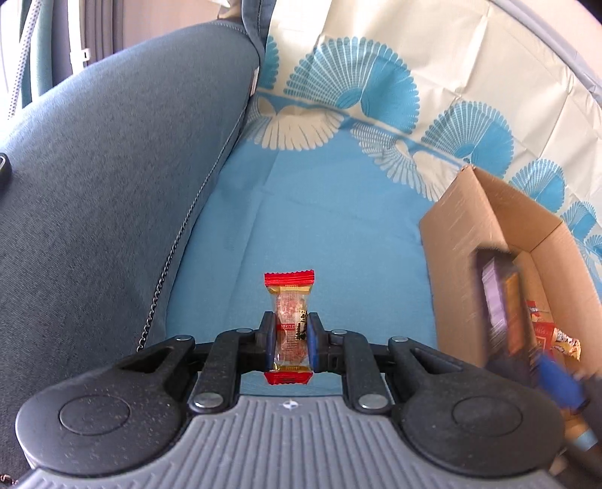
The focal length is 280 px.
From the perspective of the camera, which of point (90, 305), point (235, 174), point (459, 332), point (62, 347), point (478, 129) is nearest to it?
point (62, 347)

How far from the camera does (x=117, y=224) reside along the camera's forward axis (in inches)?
5.73

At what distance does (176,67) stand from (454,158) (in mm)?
579

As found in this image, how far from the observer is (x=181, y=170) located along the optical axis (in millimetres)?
219

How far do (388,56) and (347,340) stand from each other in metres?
0.536

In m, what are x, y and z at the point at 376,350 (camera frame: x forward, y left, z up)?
(0.096, -0.031, -0.036)

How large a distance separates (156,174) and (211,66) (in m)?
0.191

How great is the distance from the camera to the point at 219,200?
351mm

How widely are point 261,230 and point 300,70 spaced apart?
0.322 m

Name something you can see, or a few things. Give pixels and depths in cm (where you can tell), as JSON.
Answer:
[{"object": "thin chain", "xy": [167, 264]}, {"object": "small red-and-gold wrapped candy", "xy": [289, 300], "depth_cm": 15.9}, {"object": "blue sofa armrest", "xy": [112, 169], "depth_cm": 14.6}]

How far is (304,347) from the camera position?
140 mm

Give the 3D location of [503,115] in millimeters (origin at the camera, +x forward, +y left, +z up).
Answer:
(445, -482, 311)

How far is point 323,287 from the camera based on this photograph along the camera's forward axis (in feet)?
0.988

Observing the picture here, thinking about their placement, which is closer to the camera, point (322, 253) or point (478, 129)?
point (322, 253)

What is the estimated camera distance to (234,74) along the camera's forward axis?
32.0cm

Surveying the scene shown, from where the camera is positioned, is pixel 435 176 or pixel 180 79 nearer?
pixel 180 79

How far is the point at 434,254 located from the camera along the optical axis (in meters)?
0.350

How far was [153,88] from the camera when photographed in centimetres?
19.6
